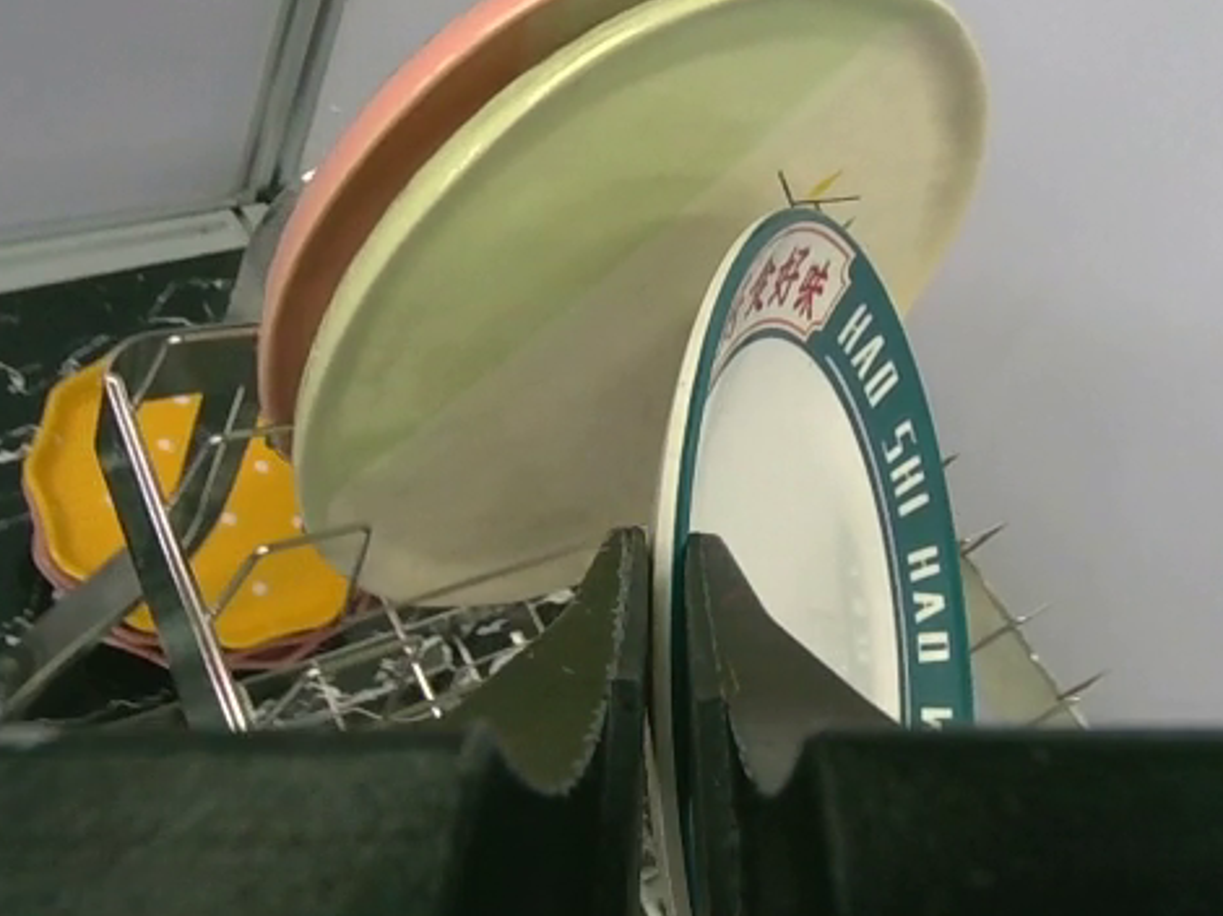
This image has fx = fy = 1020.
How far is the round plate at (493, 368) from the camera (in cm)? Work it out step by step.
Physical size ≈ 18.3 cm
Edge pixels: (314, 524), (938, 1)
Size in the image = √((938 - 314)² + (524 - 1)²) = 814 px
Distance from the camera = focal length · physical size / size in the image = 1020 · 18.3 / 814 = 22.9 cm
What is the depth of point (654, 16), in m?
0.190
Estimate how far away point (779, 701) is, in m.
0.083
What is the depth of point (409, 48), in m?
0.683
